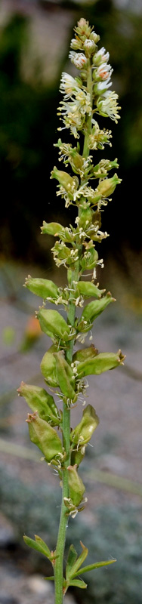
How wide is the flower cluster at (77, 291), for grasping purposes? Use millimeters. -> roughly 20 millimeters
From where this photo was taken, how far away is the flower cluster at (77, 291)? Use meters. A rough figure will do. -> roughly 0.24 meters
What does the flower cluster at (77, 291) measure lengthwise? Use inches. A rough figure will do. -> roughly 5 inches
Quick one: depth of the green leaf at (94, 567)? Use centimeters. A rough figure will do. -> roughly 26 centimeters
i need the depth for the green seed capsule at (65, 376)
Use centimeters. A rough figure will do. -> roughly 25 centimeters
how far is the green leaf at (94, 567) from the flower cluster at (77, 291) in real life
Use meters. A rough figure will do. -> roughly 0.07 meters
